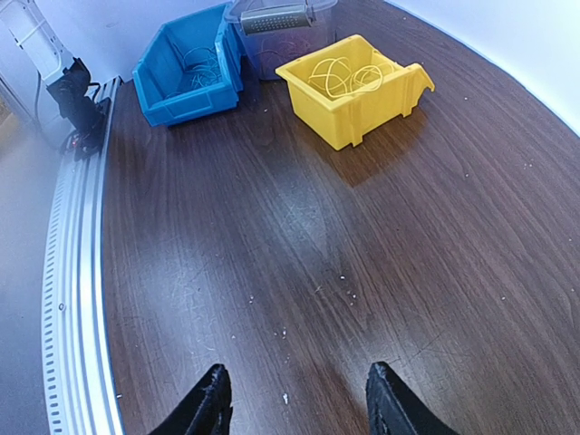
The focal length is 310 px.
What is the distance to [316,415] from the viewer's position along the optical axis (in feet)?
0.734

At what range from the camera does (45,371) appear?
27.4 cm

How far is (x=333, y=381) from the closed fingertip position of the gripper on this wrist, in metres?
0.173

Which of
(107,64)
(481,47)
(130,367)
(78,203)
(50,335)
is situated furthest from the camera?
(107,64)

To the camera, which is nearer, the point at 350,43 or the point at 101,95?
the point at 350,43

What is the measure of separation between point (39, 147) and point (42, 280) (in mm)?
444

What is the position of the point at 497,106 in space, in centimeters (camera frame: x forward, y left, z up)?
(37.2, -30.3, 16.3)

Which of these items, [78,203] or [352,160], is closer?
[352,160]

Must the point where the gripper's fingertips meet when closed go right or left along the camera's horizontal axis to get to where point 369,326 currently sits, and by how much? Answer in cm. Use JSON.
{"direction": "right", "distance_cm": 6.5}

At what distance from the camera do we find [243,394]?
0.796ft

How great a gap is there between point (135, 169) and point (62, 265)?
187mm

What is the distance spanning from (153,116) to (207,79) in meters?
0.149

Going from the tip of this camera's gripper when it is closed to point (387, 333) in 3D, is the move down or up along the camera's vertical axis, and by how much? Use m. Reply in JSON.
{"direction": "down", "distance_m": 0.050}

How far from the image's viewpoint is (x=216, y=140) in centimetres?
42.8

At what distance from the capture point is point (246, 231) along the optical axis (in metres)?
0.335

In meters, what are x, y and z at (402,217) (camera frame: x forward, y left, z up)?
(0.309, -0.113, -0.003)

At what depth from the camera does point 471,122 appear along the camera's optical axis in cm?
36.2

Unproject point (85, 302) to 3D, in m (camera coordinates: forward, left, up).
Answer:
(0.321, 0.267, -0.111)

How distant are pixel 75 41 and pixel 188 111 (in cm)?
46.9

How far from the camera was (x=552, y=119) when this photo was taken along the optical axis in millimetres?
342

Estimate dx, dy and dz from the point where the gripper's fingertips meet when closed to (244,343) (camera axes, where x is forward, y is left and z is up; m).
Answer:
(0.177, 0.049, -0.065)

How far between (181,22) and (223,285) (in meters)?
0.510

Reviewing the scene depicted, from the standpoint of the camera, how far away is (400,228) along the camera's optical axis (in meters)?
0.303

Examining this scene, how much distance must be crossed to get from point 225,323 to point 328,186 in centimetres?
18.6

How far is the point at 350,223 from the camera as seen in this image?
0.317 metres

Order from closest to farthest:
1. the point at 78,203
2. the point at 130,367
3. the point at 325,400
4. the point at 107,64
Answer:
the point at 325,400 → the point at 130,367 → the point at 78,203 → the point at 107,64

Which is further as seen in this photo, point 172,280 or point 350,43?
point 350,43
